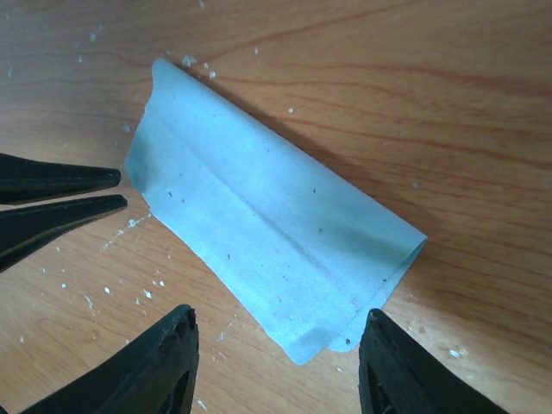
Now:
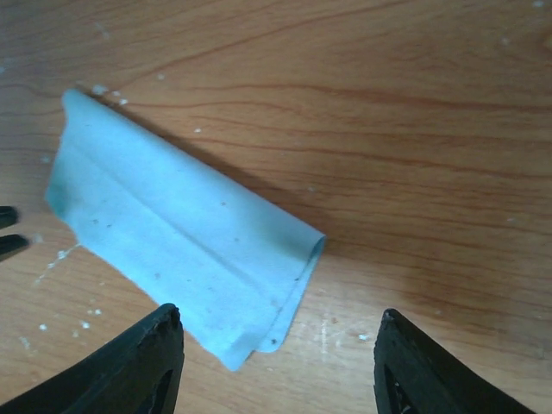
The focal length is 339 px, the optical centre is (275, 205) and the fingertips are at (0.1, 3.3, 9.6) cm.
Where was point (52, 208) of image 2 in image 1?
[129, 176]
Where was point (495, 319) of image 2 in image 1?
out of view
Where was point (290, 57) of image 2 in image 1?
[409, 36]
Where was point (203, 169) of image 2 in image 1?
[293, 152]
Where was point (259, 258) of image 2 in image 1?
[344, 253]
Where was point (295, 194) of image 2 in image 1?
[395, 188]
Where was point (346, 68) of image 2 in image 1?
[479, 52]
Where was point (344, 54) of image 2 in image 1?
[479, 36]
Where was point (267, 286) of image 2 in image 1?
[349, 283]
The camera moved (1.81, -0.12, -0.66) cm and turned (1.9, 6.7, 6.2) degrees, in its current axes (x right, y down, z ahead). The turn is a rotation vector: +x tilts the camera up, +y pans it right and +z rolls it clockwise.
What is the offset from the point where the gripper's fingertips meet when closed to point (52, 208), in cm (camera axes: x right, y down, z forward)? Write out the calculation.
Same point in image 1: (129, 176)
Lens distortion: small
Without the rotation = (129, 176) rotated by (-1.9, -6.7, -6.2) degrees = (78, 205)
Shift in x = 78 - 52 = 26 px
Pixels from centre = 78 - 275 = -197 px
Depth = (focal length * move right - pixels from centre * move ahead) / shift = (339 * 1.81 - (-197) * (-0.66)) / 26 = (613.59 - 130.02) / 26 = 483.57 / 26 = 18.6 cm
Right of the camera: about -12.4 cm
Down from the camera: about 0.2 cm
From the fingertips = (right, down, depth) - fingertips = (-12.4, 0.2, 18.6) - (0.1, 3.3, 9.6) = (-12.5, -3.1, 9.0) cm
Between the fingers? no
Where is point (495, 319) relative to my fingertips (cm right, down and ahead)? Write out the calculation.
Same point in image 1: out of view, so can't triangulate
Depth: about 9.7 cm
Right of the camera = (x - centre x) * depth / focal length = (495 - 275) * 9.7 / 339 = 6.3 cm
Down from the camera = (y - centre y) * depth / focal length = (319 - 205) * 9.7 / 339 = 3.3 cm
From the fingertips = (right, down, depth) - fingertips = (6.3, 3.3, 9.7) - (0.1, 3.3, 9.6) = (6.2, 0.0, 0.1) cm
Between the fingers? no
